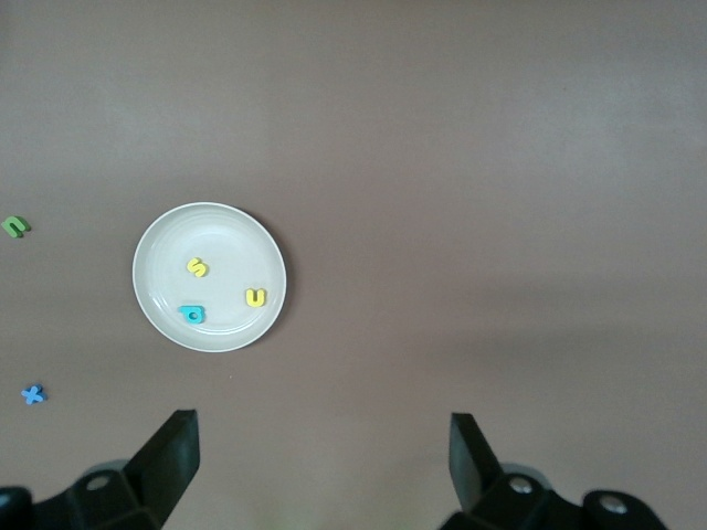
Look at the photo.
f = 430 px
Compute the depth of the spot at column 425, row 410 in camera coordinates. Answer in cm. That's 61.3cm.
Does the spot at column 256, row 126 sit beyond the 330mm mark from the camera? Yep
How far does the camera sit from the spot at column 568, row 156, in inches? 21.7in.
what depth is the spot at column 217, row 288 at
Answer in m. Roughly 0.573m from the viewpoint.
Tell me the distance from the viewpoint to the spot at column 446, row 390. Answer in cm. Around 60.7cm.
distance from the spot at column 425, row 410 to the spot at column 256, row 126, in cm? roughly 45.1cm
